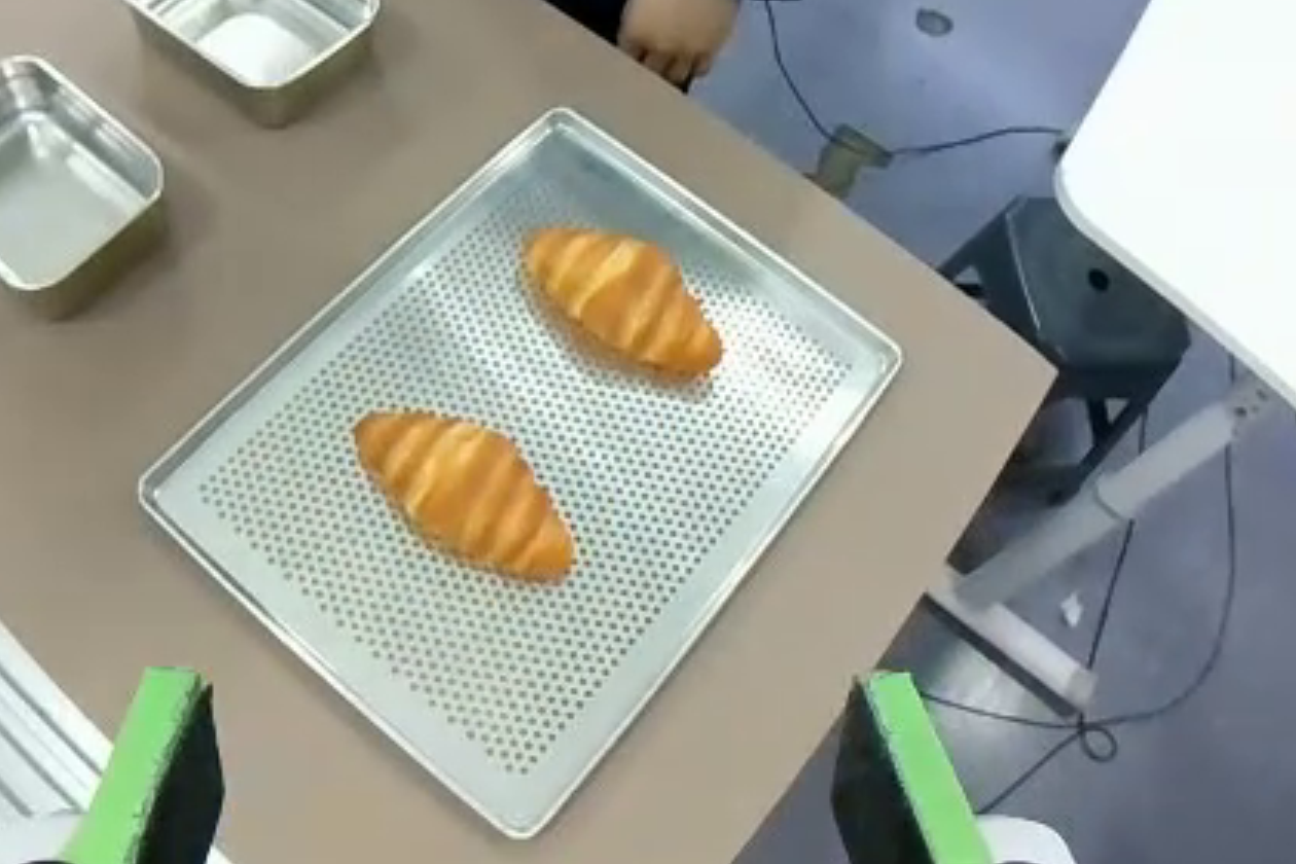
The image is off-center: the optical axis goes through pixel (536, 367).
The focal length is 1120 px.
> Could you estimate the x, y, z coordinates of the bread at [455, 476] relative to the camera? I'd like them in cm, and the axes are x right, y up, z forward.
-4.5, -6.1, 62.1
